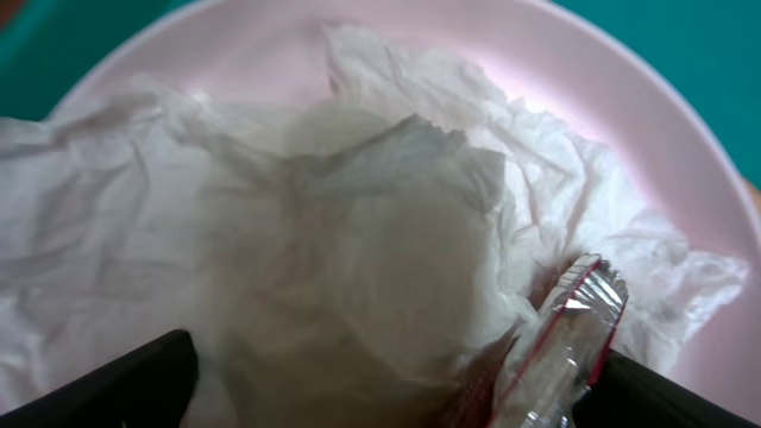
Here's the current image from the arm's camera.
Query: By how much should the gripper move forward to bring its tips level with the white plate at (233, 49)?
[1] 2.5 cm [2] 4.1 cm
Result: 1
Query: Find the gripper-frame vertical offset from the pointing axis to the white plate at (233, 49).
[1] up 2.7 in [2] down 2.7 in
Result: 1
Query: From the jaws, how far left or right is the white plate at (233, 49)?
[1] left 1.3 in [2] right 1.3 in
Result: 1
